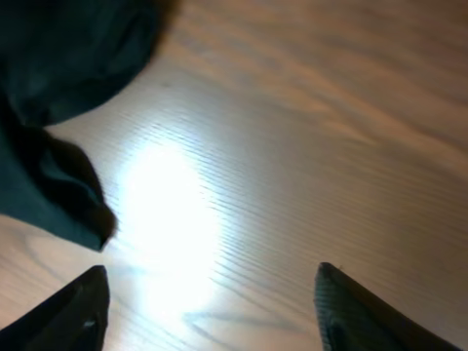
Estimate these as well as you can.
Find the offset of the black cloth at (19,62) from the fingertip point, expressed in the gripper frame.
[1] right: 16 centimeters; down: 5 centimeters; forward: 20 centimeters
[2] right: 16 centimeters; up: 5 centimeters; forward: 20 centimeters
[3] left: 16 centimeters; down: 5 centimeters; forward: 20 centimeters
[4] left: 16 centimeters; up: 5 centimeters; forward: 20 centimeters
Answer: [4]
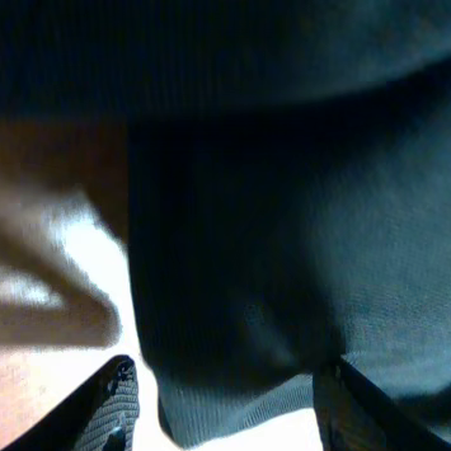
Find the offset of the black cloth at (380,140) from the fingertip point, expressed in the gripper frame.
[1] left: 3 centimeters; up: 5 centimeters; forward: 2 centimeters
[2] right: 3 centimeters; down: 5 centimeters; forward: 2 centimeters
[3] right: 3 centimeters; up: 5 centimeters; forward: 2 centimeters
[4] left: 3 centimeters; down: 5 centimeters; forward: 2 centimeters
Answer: [3]
